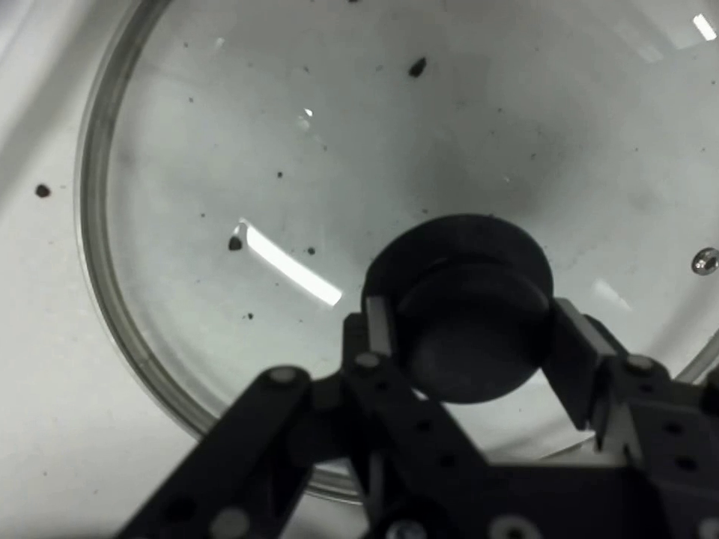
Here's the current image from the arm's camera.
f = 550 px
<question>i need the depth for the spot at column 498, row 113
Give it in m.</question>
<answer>0.202 m, roughly.</answer>
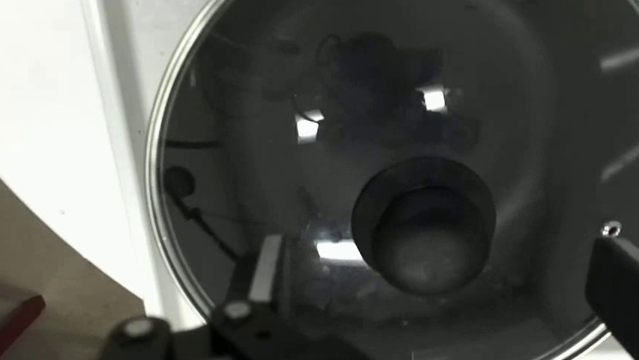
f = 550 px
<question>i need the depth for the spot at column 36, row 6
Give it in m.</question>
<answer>0.336 m, roughly.</answer>
